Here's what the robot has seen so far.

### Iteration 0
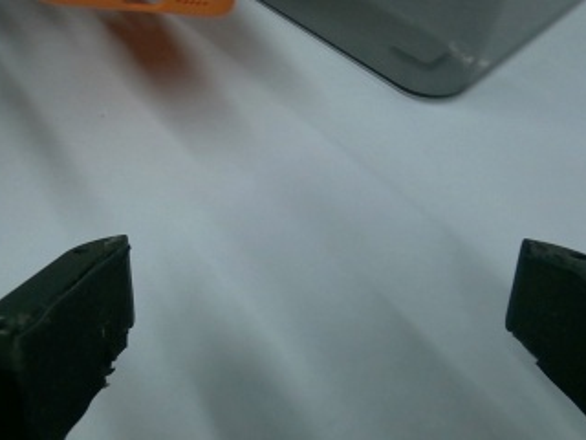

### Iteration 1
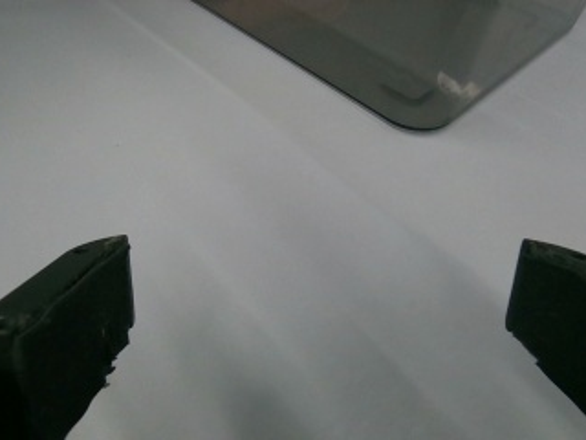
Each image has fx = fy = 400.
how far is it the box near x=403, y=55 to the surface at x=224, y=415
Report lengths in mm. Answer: 200 mm
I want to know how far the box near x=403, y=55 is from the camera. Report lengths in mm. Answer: 223 mm
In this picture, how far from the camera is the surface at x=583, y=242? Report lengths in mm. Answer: 156 mm
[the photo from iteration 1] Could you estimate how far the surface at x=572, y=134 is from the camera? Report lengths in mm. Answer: 190 mm
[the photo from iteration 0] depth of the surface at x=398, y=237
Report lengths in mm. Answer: 137 mm
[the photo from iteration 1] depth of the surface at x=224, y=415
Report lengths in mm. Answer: 118 mm
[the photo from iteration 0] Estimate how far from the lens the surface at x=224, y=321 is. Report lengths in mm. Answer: 121 mm
